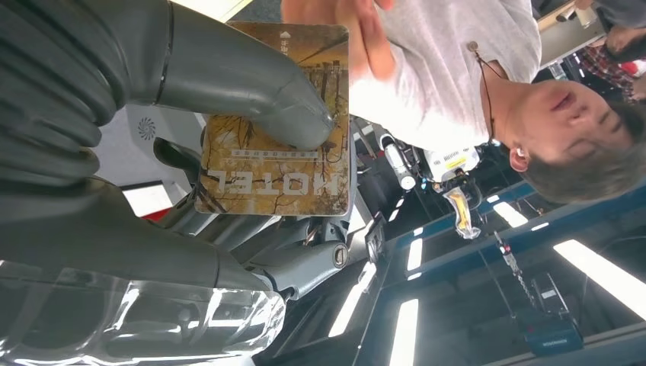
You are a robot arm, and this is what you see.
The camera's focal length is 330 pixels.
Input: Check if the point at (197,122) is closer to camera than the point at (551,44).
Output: yes
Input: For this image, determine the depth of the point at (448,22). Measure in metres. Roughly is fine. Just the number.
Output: 0.58
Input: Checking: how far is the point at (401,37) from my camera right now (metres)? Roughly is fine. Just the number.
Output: 0.57
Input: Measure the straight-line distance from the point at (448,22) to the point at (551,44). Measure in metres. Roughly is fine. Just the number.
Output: 2.43
